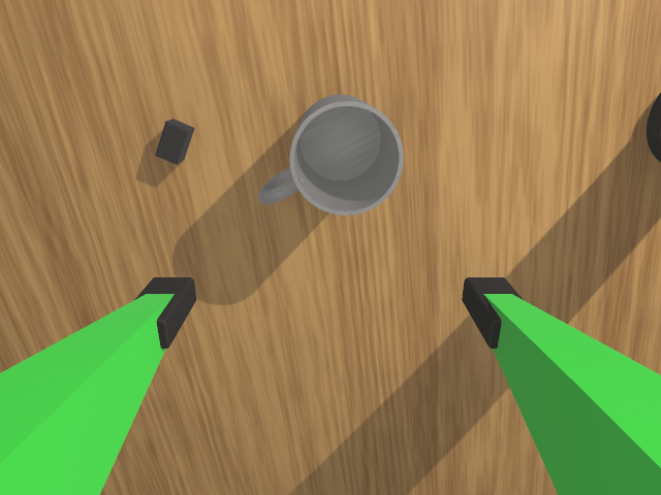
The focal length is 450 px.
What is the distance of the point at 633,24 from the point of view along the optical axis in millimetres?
359

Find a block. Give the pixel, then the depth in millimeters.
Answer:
(175,141), 361 millimeters

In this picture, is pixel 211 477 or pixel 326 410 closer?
pixel 326 410

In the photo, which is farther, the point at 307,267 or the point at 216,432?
the point at 216,432

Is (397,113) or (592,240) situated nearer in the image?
(397,113)

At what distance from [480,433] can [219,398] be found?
11.76 inches

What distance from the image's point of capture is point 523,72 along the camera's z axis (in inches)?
14.60

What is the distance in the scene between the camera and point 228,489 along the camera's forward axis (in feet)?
1.750

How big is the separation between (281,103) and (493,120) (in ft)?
0.598

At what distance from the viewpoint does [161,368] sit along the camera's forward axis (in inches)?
18.45

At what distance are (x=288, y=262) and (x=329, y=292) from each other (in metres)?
0.051

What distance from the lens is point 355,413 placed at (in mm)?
496

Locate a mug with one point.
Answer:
(341, 158)

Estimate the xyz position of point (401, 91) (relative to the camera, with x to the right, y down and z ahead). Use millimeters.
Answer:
(59, -131, 374)

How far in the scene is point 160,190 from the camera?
0.399 meters

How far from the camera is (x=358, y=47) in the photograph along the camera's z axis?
361 millimetres

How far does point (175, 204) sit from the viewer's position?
405 mm

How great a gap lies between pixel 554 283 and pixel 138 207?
40.5 centimetres

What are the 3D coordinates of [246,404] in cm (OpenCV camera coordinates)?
(-9.2, 17.3, 48.8)
